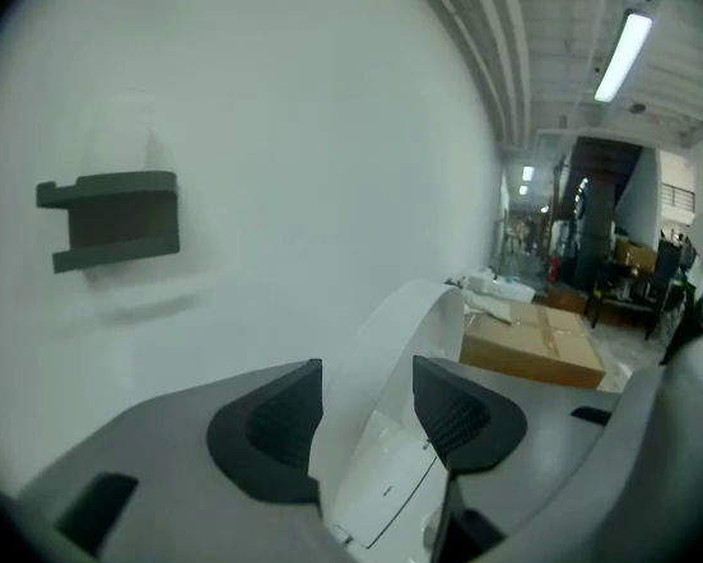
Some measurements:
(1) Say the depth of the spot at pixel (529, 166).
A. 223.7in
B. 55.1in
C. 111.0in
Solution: C
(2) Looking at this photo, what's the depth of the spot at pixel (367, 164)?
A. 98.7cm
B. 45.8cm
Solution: B
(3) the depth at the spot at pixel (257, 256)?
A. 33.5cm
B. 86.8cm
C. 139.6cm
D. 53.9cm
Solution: A
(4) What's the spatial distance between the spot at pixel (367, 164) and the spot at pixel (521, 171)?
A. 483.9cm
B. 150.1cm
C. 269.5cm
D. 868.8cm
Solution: A
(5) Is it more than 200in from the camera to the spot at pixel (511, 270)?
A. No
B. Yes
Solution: A
